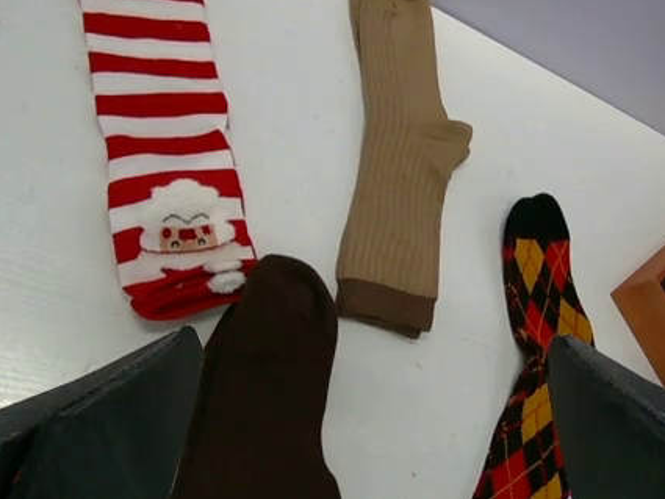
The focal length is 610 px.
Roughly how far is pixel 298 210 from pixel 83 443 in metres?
0.340

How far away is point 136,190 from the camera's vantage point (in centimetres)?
37.2

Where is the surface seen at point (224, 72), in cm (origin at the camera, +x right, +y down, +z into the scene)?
(-7.5, -12.4, 44.4)

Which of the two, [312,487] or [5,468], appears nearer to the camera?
[5,468]

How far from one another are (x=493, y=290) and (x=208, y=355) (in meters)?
0.239

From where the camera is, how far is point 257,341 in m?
0.367

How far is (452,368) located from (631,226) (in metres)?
0.280

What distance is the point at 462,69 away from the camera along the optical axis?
55.6cm

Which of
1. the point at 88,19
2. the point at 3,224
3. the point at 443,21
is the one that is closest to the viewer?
the point at 3,224

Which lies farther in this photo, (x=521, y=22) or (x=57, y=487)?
(x=521, y=22)

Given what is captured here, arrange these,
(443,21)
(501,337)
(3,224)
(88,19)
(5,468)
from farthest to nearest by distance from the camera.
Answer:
(443,21), (501,337), (88,19), (3,224), (5,468)

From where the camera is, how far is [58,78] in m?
0.393

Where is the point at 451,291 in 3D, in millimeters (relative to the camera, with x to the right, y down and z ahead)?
(92, 33, 467)

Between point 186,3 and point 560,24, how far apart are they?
0.343m

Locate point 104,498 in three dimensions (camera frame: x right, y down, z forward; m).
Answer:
(-0.038, 0.042, 0.105)

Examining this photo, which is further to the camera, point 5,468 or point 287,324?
point 287,324

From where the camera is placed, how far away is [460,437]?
0.429 metres

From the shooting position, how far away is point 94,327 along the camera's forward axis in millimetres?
354

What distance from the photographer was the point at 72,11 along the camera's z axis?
16.19 inches

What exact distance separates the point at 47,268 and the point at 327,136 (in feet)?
0.694

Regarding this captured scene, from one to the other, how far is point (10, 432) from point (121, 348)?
280mm

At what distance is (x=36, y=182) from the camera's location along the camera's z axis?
1.205 ft

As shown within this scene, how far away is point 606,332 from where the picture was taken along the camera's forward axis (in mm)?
527
